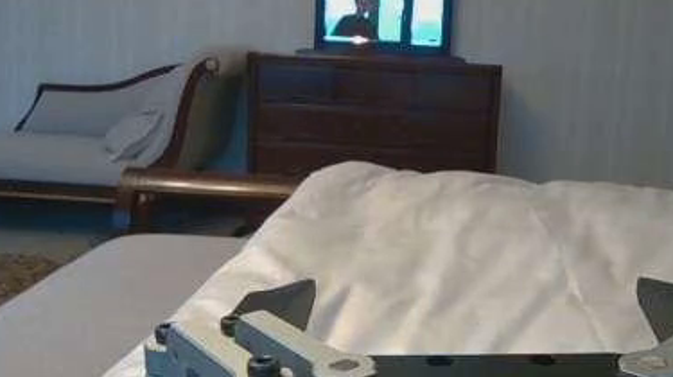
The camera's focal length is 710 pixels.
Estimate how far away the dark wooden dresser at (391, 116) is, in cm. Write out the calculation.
Real span ≈ 113.2 cm
Edges: (247, 114), (497, 118)
Apparent span = √((497 - 247)² + (118 - 114)²) = 250 px
Distance from the camera = focal length · real span / apparent span = 710 · 113.2 / 250 = 321.5 cm
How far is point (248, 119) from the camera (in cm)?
321.3
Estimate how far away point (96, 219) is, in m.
3.351
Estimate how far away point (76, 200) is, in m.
2.982
